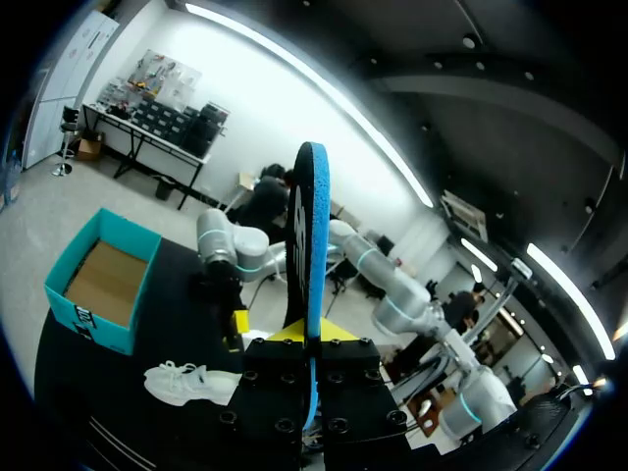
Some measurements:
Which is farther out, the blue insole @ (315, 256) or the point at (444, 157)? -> point at (444, 157)
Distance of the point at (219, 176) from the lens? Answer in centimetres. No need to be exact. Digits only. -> 280
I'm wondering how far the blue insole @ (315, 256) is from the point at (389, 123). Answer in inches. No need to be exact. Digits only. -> 140
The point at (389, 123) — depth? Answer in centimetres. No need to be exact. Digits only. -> 283
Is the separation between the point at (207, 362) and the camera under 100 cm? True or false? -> true
